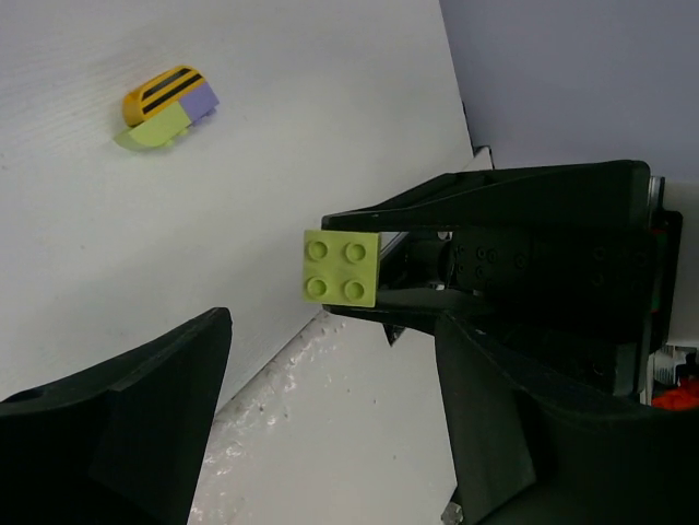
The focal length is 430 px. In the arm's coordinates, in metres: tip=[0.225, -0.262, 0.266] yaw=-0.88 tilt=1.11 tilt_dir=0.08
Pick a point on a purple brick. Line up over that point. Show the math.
Purple brick: pixel (198, 103)
Where the gripper would land: (88, 279)
Offset right in the image ~ 0.069 m
Offset up in the image ~ 0.135 m
Image right, in the arm's axes = (cos(yaw), sin(yaw)) = (cos(-0.88), sin(-0.88)) = (0.637, -0.771)
Image up, in the arm's axes = (-sin(yaw), cos(yaw)) = (0.771, 0.637)
Move = offset right * image right + offset up * image up = 0.069 * (0.637, -0.771) + 0.135 * (0.771, 0.637) = (0.148, 0.033) m
New position = tip + move = (0.225, -0.262) + (0.148, 0.033) = (0.373, -0.229) m
Distance to move = sqrt(0.148**2 + 0.033**2) = 0.152 m
Lined up already (within 0.02 m)? 0.152 >= 0.02, so no
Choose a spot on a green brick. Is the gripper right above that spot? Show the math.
Green brick: pixel (341, 259)
Where the gripper would land: (88, 279)
Offset right in the image ~ 0.026 m
Offset up in the image ~ 0.019 m
Image right, in the arm's axes = (cos(yaw), sin(yaw)) = (cos(-0.88), sin(-0.88)) = (0.637, -0.771)
Image up, in the arm's axes = (-sin(yaw), cos(yaw)) = (0.771, 0.637)
Move = offset right * image right + offset up * image up = 0.026 * (0.637, -0.771) + 0.019 * (0.771, 0.637) = (0.031, -0.008) m
New position = tip + move = (0.225, -0.262) + (0.031, -0.008) = (0.256, -0.270) m
Distance to move = sqrt(0.031**2 + (-0.008)**2) = 0.032 m
Lined up (within 0.02 m)? 0.032 >= 0.02, so no
